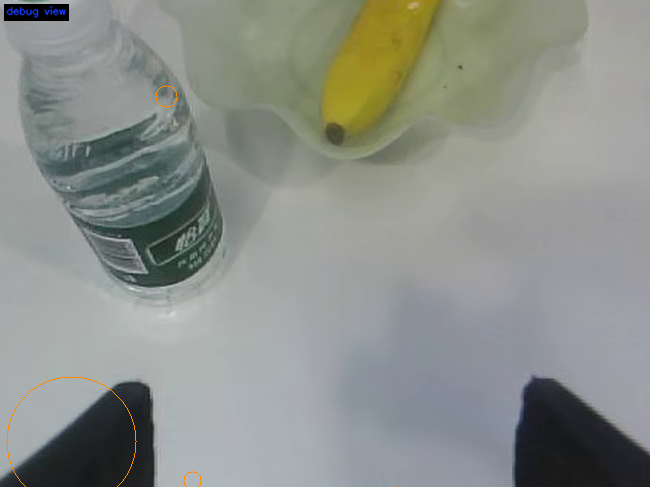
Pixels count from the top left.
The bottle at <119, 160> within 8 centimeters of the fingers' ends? No.
